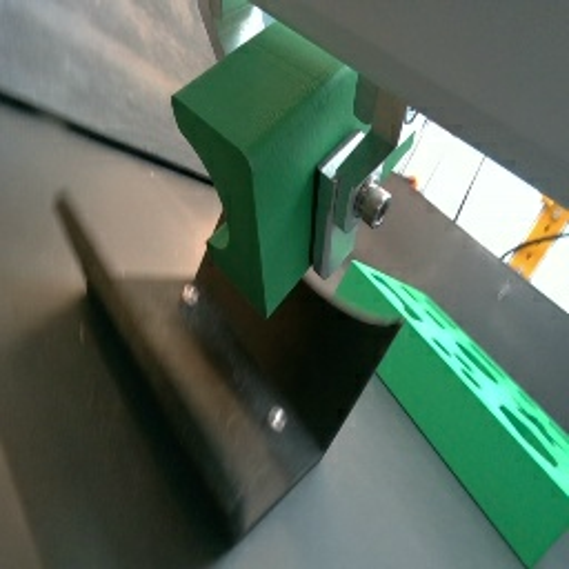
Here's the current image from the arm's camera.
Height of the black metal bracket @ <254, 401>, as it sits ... 61 mm
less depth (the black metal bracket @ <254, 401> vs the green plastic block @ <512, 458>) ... the black metal bracket
